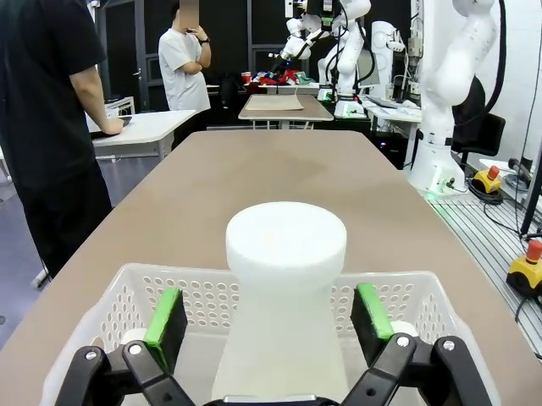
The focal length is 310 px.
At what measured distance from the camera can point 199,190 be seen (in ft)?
1.941

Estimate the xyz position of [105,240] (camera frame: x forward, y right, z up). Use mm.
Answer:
(425, -255, -50)

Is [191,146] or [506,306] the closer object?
[506,306]

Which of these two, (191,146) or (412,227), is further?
(191,146)

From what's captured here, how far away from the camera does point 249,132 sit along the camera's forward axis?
1019 mm

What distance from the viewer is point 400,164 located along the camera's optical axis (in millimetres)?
2589

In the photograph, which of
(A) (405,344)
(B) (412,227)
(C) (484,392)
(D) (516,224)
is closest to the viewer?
(C) (484,392)

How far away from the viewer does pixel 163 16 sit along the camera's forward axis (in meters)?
4.147

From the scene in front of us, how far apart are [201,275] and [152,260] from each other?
0.547 feet

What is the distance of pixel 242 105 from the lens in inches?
173.68

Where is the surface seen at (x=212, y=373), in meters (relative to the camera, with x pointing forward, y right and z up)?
(0.239, -0.050, -0.145)

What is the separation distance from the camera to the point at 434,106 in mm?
795

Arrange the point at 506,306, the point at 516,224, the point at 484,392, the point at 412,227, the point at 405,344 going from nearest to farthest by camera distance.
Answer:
the point at 484,392 < the point at 405,344 < the point at 506,306 < the point at 412,227 < the point at 516,224

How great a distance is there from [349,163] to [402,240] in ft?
1.125

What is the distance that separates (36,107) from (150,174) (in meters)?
0.417

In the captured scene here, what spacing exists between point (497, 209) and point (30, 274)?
2.552 metres

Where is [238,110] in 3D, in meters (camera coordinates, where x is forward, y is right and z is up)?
(4.451, -0.485, 1.478)

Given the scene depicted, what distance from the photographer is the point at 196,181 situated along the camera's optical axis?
640 mm

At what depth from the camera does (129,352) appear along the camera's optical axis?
0.090 metres

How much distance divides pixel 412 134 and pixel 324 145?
1.390 m

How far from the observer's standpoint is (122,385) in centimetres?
8.7

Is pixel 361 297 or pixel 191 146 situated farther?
pixel 191 146

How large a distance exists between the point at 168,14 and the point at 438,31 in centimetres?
423.2
